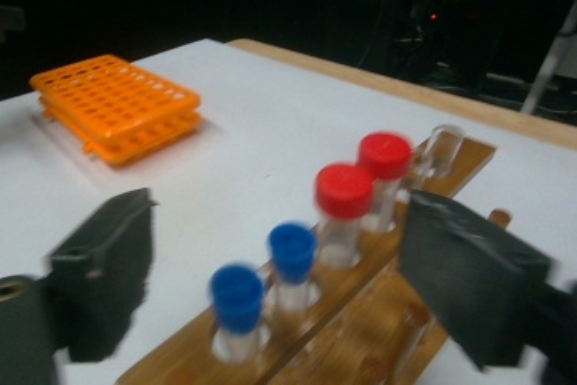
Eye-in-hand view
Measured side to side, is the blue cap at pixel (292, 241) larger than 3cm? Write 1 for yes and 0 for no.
0
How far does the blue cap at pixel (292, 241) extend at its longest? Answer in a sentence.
The physical length of the blue cap at pixel (292, 241) comes to roughly 2.0cm.
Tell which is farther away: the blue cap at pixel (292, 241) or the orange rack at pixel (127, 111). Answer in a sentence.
Ranking the blue cap at pixel (292, 241) and the orange rack at pixel (127, 111) by depth, the farther comes out as the orange rack.
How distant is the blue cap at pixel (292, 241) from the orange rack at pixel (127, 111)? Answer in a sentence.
As the crow flies, the orange rack at pixel (127, 111) to the blue cap at pixel (292, 241) is 31.8cm.
